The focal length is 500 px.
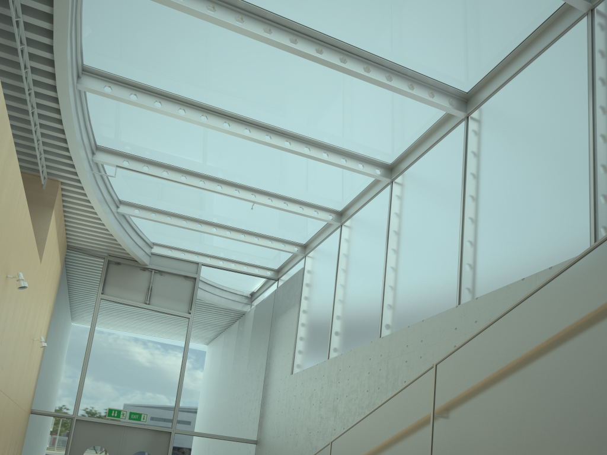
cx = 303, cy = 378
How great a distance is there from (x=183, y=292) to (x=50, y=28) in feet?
22.1

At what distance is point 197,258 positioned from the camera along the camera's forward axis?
475 inches

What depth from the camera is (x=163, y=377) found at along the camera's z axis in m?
11.0

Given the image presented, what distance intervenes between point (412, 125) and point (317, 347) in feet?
13.2

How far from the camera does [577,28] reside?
487 cm

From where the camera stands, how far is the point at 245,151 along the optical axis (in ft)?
25.1

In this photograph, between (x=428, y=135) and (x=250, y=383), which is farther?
(x=250, y=383)

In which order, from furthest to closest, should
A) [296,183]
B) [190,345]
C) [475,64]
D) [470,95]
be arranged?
[190,345] > [296,183] > [470,95] > [475,64]

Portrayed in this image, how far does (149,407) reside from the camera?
10.8 metres

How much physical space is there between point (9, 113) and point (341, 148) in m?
4.40

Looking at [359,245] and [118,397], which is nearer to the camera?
[359,245]

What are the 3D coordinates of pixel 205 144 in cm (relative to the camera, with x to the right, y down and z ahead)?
(-147, -350, 756)

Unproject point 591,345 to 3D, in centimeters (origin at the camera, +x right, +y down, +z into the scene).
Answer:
(132, -15, 231)

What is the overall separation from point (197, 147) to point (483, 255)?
470 centimetres

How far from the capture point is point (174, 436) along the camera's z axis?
431 inches

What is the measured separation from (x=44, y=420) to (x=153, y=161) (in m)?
5.46

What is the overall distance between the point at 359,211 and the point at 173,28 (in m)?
4.16

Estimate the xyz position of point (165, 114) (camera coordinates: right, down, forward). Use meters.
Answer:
(-1.79, -3.44, 6.56)

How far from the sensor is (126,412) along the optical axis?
1059cm

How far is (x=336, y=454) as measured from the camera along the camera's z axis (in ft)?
14.6

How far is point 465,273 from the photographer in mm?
5771

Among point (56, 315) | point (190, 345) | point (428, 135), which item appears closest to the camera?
point (428, 135)
